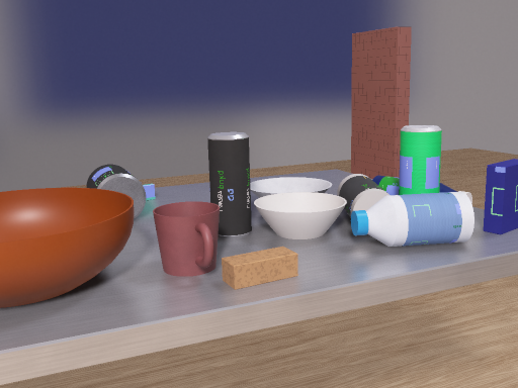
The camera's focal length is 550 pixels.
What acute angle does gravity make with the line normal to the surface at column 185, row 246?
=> 84°
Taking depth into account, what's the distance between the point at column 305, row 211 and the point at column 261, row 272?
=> 23 centimeters
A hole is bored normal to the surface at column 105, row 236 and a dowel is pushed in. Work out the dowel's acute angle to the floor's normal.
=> 83°
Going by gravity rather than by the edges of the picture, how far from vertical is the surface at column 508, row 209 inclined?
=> 0°
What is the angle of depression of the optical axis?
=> 12°
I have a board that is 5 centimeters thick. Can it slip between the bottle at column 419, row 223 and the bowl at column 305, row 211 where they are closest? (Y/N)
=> N
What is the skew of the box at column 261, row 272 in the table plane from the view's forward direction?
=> 63°
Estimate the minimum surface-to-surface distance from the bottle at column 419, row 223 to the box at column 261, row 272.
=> 10 centimeters
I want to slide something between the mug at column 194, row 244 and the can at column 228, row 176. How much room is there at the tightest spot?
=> 7 centimeters
